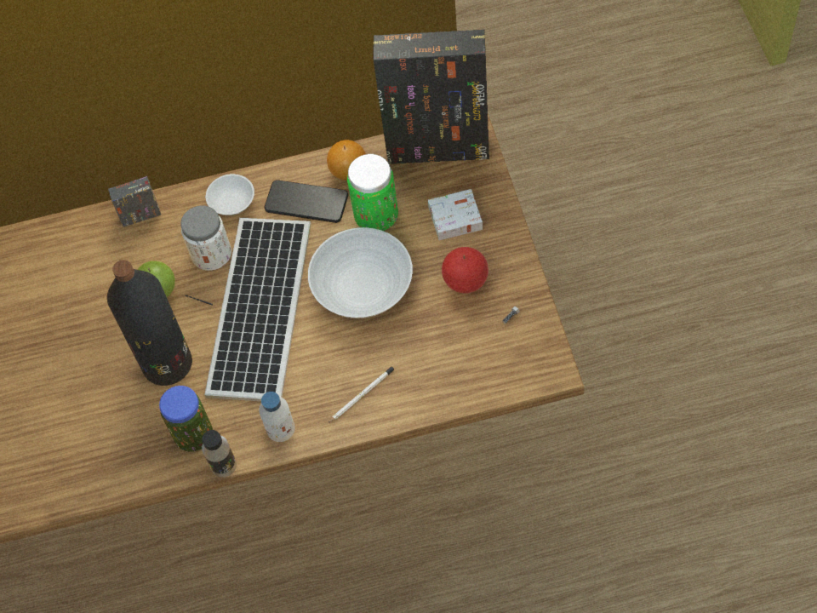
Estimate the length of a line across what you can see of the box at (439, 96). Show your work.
True size ≈ 18.5 cm
Opposite edges: (379, 99), (486, 94)
Apparent size = √((486 - 379)² + (99 - 94)²) = 107 px
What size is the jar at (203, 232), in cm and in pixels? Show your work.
True size ≈ 11.9 cm
Opposite edges: (195, 207), (215, 268)
Apparent size = √((215 - 195)² + (268 - 207)²) = 64 px
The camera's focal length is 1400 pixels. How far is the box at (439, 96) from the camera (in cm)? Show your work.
Depth = focal length · true size / apparent size = 1400 · 18.5 / 107 = 242.1 cm
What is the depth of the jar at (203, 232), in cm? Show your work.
Depth = focal length · true size / apparent size = 1400 · 11.9 / 64 = 260.3 cm
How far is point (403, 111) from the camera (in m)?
2.44
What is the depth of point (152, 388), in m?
2.38
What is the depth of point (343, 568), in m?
3.02
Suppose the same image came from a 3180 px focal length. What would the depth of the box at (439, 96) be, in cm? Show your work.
Depth = focal length · true size / apparent size = 3180 · 18.5 / 107 = 549.8 cm
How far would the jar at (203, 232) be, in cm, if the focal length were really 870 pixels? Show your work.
Depth = focal length · true size / apparent size = 870 · 11.9 / 64 = 161.8 cm
